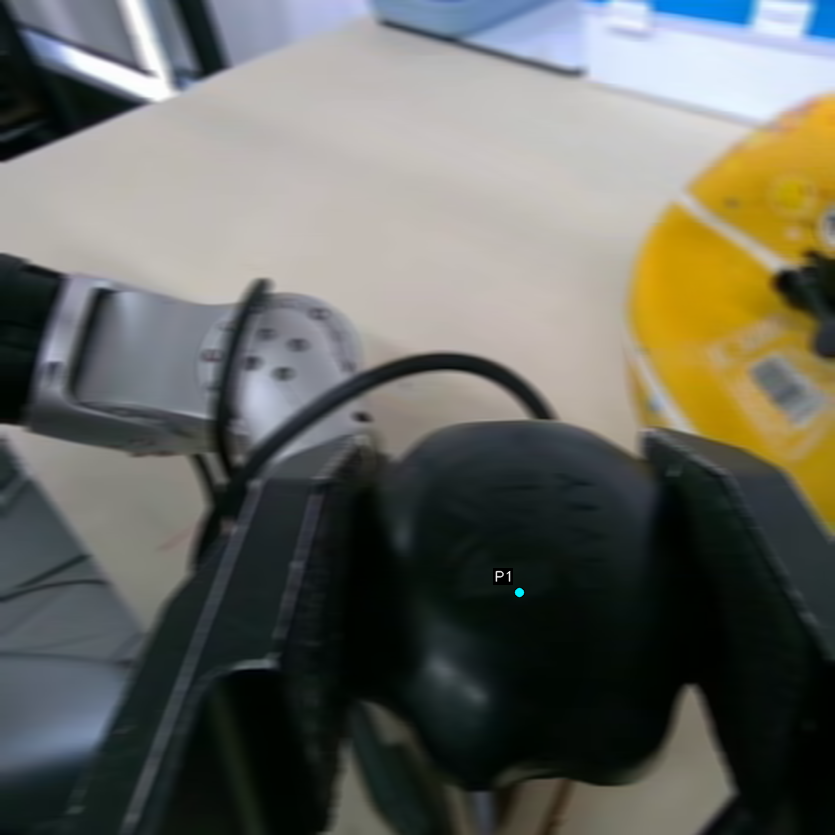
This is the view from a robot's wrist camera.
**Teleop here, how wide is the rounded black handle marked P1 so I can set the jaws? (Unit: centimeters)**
around 3.7 cm

